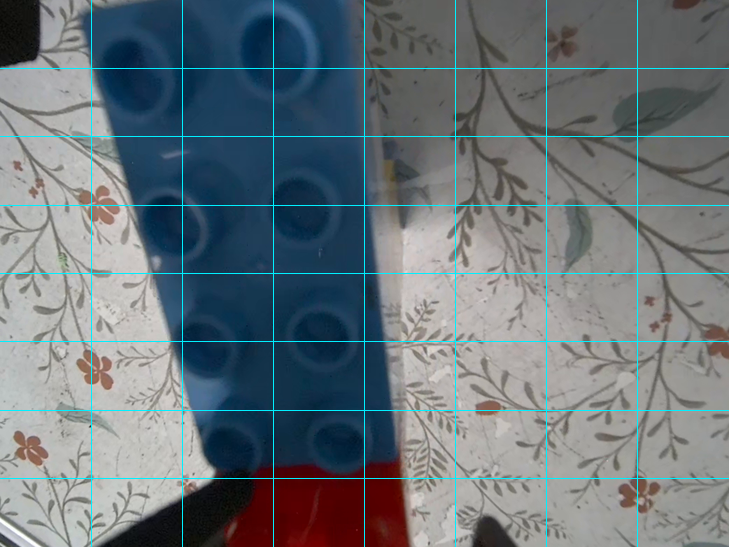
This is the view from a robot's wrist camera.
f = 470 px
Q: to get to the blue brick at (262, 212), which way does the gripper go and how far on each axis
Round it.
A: left 1 centimeter / up 7 centimeters / back 1 centimeter
